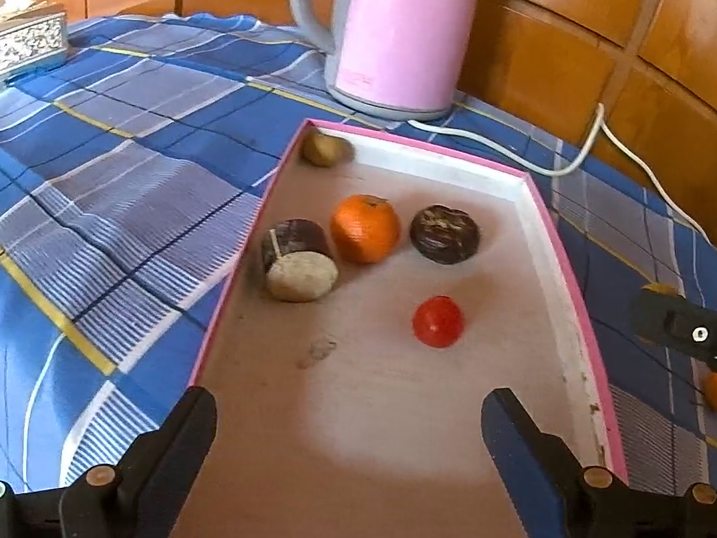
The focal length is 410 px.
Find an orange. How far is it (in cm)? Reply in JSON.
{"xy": [365, 228], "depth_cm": 21.6}
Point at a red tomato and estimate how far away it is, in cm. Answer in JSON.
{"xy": [438, 322], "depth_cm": 19.2}
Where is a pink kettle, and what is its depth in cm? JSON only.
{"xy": [405, 8], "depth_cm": 31.1}
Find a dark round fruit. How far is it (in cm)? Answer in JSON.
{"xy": [445, 233], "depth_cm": 23.8}
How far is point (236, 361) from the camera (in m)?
0.179
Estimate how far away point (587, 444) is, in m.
0.168
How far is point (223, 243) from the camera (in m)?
0.233
